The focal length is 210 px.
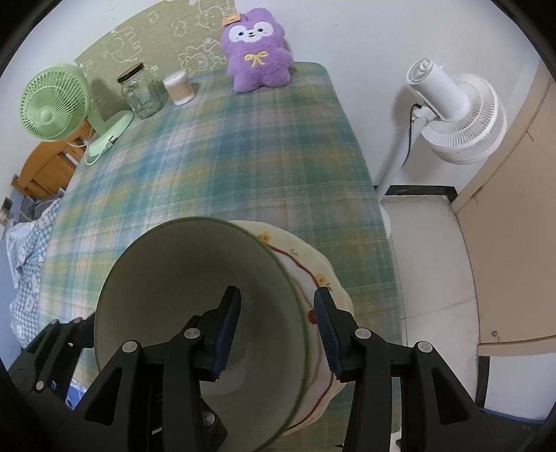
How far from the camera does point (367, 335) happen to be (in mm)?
74

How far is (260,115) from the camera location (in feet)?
1.075

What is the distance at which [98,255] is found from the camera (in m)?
0.264

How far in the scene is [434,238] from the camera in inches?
36.29

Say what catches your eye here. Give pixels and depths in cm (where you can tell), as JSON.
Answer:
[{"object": "cream flowered plate", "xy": [306, 264], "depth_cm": 17.8}, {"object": "white floor fan", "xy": [452, 118]}, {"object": "bowl", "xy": [180, 278], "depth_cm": 12.7}]

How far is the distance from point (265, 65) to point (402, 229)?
3.220 ft

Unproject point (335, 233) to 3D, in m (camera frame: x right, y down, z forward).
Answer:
(0.065, -0.006, 0.229)

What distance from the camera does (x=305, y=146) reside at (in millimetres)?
284

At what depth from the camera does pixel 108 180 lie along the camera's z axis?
33.2 centimetres

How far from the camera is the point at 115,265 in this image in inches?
3.96

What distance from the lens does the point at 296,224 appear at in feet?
0.785

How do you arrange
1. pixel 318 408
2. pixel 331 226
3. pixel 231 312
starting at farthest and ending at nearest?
1. pixel 331 226
2. pixel 318 408
3. pixel 231 312

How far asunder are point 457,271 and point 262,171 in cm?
116.5

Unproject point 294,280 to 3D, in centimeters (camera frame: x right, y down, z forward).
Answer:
(1.5, 3.3, 16.9)

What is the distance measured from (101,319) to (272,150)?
0.929 feet

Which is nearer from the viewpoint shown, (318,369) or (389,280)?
(318,369)

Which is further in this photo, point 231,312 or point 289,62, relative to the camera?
point 289,62

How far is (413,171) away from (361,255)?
93.5 cm
